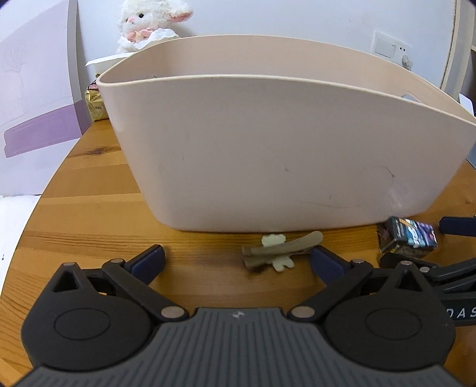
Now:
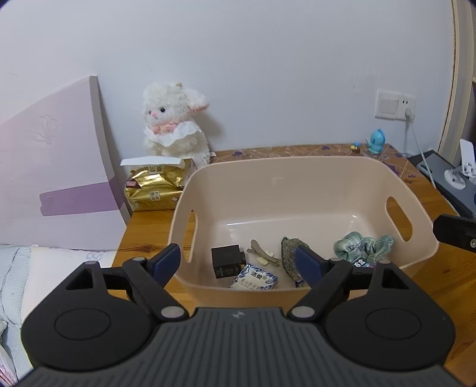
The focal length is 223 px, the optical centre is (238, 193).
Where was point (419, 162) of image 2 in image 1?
hidden
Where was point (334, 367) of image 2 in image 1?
on the gripper
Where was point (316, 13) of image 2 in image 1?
out of view
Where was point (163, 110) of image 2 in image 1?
[141, 16]
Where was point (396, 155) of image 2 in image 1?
hidden
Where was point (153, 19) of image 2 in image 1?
out of view
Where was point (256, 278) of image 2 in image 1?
hidden
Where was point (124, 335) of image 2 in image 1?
on the gripper
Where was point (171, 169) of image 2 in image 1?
hidden
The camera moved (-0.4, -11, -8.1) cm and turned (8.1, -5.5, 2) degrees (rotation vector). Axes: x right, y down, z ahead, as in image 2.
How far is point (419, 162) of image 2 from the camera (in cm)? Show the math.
In image 1: hidden, so can't triangulate
Depth ≈ 55.8 cm
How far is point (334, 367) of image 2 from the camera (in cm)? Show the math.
In image 1: it moves with the camera, so can't triangulate
Depth ≈ 3.6 cm
